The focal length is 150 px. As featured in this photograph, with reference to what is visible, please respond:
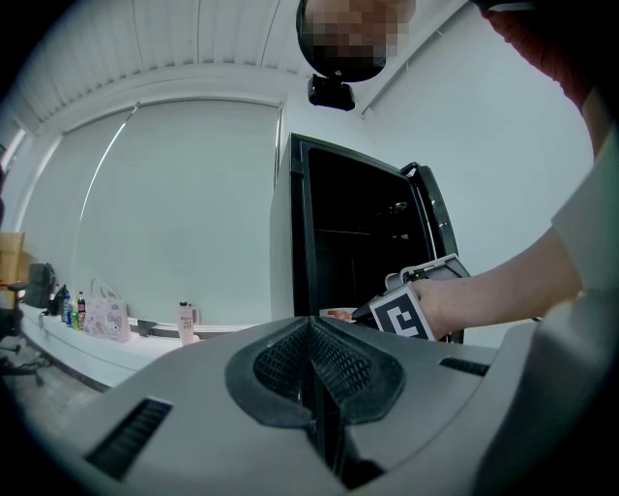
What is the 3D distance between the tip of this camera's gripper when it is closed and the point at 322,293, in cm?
44.1

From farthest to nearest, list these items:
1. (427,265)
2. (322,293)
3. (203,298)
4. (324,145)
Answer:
(203,298)
(322,293)
(324,145)
(427,265)

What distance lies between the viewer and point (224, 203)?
3.681 feet

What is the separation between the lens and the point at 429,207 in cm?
32.4

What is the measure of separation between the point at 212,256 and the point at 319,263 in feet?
3.238

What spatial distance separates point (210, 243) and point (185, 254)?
0.241m

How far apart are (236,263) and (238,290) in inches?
9.01

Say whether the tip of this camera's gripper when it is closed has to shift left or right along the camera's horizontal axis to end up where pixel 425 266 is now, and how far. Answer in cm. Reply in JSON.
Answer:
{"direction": "right", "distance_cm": 15.5}

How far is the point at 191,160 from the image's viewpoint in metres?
1.021

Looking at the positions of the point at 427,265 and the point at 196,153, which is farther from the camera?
the point at 196,153

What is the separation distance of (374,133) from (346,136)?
429mm

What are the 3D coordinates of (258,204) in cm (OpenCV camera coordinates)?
(-42.8, -34.6, 121.5)

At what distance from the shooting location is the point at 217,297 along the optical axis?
106.3cm

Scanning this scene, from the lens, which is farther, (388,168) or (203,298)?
(203,298)

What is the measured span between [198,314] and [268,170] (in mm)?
1431

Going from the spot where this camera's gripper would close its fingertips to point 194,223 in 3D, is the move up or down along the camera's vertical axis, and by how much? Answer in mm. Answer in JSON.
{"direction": "up", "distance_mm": 230}

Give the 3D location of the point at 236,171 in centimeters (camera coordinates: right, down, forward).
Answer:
(-64.1, -65.3, 116.0)

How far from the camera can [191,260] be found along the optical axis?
101.9 centimetres

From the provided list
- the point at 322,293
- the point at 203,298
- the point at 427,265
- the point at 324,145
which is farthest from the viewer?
the point at 203,298

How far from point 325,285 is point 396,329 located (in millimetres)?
422

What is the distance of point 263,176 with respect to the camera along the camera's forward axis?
1.239 metres

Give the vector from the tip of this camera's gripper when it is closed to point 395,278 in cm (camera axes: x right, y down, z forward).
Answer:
(11.2, -0.7, 7.0)

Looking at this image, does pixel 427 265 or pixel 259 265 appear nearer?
pixel 427 265

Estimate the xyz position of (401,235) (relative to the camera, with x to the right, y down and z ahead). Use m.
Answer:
(0.295, -0.027, 0.412)

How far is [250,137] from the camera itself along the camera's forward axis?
1221mm

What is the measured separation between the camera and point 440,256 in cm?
29.7

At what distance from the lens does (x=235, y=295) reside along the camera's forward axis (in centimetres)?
111.4
